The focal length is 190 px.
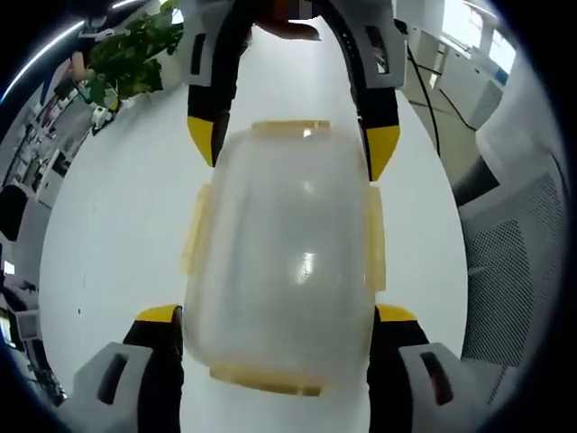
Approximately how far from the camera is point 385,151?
9.9cm

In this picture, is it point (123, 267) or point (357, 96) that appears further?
point (123, 267)

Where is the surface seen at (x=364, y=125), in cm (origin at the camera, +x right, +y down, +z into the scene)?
(4.5, -5.1, 9.1)

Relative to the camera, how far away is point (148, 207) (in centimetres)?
21.8

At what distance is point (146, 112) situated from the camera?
13.82 inches

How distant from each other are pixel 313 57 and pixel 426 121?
1.628m

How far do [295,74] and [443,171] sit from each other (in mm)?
312

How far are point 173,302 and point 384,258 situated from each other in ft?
0.717

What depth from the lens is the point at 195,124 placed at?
4.21 inches

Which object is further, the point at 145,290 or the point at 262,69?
the point at 262,69

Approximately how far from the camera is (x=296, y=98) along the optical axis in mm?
260

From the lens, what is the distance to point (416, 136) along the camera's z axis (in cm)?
20.8

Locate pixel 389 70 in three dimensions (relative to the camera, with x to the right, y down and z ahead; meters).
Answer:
(0.051, -0.072, 0.061)

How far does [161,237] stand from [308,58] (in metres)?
0.470

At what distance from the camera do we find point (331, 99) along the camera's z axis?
0.251 metres

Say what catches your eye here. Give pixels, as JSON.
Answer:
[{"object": "potted plant", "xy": [135, 50]}, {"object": "white table", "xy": [116, 234]}]

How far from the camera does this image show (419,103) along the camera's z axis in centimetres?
132.4
